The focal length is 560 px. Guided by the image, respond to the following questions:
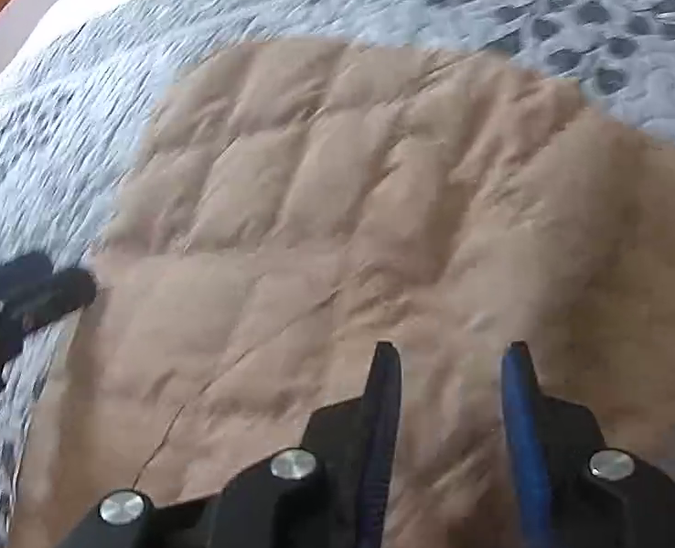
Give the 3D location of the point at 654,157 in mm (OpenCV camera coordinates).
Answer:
(97, -35, 151)

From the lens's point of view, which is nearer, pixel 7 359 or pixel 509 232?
pixel 509 232

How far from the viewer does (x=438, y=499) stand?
0.12 meters

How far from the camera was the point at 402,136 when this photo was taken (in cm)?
18.4

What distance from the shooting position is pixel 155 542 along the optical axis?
0.07 meters

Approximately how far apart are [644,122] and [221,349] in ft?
0.69

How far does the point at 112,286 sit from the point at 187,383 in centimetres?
6.9

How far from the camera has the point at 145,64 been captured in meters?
0.52

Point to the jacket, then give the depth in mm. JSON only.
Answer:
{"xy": [374, 246], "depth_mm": 172}

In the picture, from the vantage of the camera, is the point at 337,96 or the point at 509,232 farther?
the point at 337,96

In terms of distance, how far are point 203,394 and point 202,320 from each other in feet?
0.09

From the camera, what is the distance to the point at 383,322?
0.520 ft

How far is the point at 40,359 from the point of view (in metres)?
0.36

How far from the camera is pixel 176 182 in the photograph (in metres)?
0.23

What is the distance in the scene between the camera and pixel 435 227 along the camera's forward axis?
16.5 cm

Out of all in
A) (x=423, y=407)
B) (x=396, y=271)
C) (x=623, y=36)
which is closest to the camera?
(x=423, y=407)

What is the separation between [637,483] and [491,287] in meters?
0.08

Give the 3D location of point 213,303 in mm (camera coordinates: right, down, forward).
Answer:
(-43, 10, 194)
